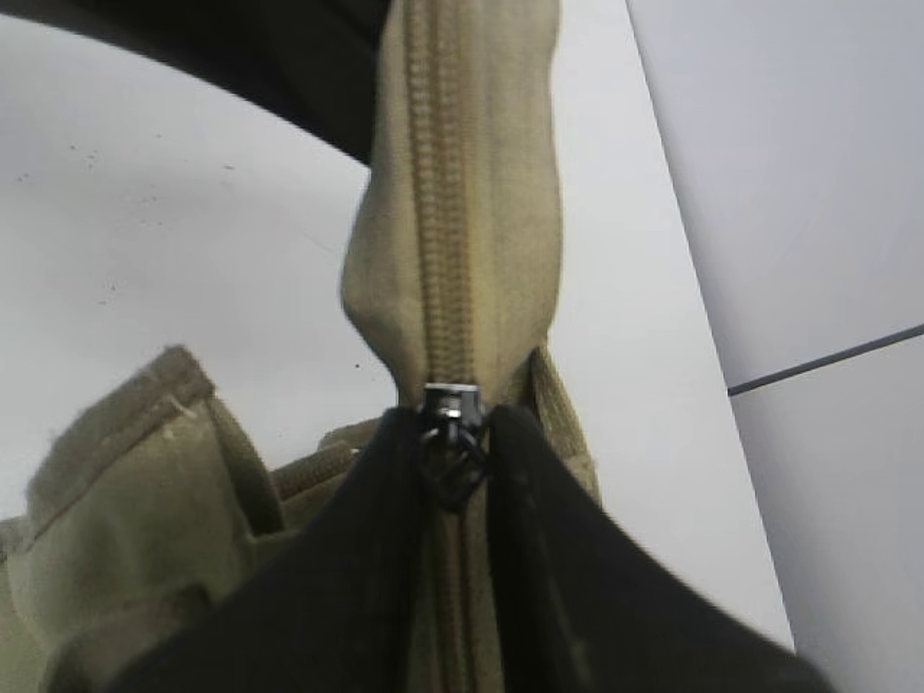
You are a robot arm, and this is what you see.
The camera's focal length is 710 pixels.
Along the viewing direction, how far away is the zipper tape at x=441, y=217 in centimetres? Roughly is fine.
10 cm

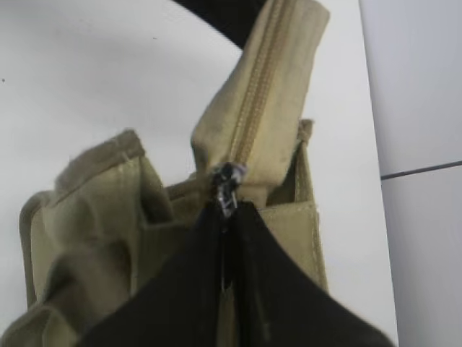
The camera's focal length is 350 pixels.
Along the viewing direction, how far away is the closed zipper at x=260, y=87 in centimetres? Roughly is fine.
11 cm

